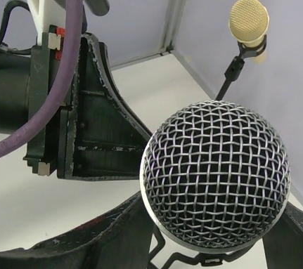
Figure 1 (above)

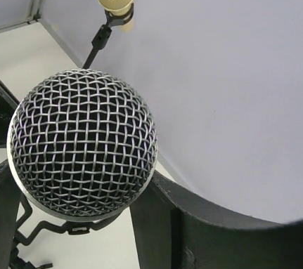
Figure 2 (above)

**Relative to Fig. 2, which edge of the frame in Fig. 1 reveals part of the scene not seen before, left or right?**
left

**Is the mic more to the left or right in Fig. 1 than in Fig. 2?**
right

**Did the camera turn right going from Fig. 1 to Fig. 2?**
yes

